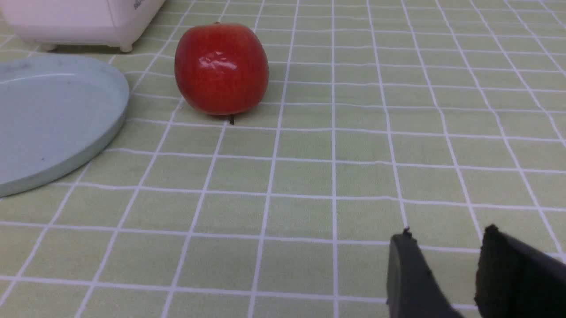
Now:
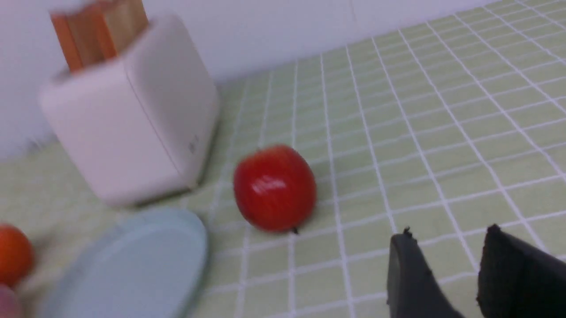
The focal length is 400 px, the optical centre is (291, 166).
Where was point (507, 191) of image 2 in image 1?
[451, 138]
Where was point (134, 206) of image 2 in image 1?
[53, 50]
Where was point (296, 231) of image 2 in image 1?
[232, 122]
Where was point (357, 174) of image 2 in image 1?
[310, 85]
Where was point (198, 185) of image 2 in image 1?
[132, 50]
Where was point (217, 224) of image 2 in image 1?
[146, 93]
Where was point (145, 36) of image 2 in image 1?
out of view
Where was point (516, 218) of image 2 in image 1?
[451, 163]
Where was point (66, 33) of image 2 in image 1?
out of view
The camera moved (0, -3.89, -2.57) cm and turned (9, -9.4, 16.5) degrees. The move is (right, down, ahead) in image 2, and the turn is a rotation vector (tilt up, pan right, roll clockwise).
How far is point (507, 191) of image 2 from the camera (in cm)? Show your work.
In image 1: (451, 138)
Lens distortion: small
Corrected for the turn = (451, 138) rotated by (-9, 9.4, -16.5) degrees = (524, 143)
Parallax in y = 143 − 191 = -48 px
Pixels from centre = 143 − 166 = -23 px
Depth = (focal length × move down − pixels from centre × move ahead) ÷ parallax = (400 × (-3.89) − (-23) × (-2.57)) ÷ (-48) = (-1556 − 59.11) ÷ (-48) = -1615.11 ÷ (-48) = 33.6 cm
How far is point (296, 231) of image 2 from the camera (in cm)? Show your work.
In image 1: (232, 122)
Lens distortion: small
Corrected for the turn = (232, 122) rotated by (-9, 9.4, -16.5) degrees = (296, 193)
Parallax in y = 193 − 231 = -38 px
Pixels from centre = 193 − 166 = 27 px
Depth = (focal length × move down − pixels from centre × move ahead) ÷ parallax = (400 × (-3.89) − 27 × (-2.57)) ÷ (-38) = (-1556 − (-69.39)) ÷ (-38) = -1486.61 ÷ (-38) = 39.1 cm
